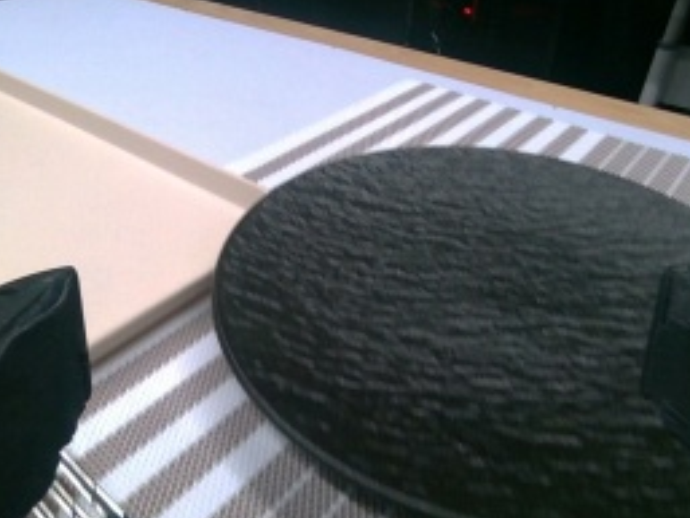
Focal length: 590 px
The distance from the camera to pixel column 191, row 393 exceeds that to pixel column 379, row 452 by 4 centimeters.
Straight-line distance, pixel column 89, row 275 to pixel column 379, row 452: 15 centimeters.
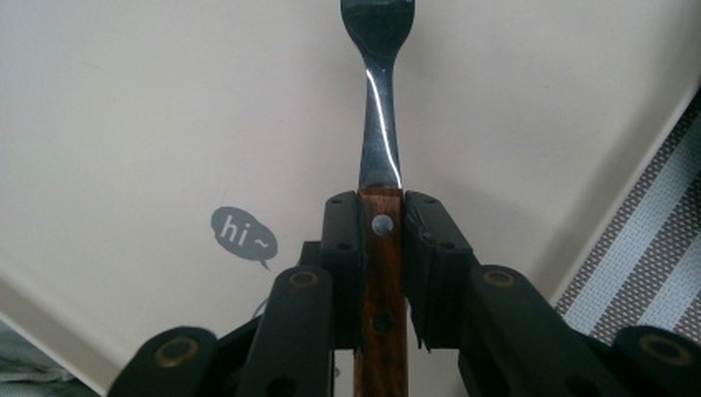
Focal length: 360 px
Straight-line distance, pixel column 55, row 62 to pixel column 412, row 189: 18 centimeters.
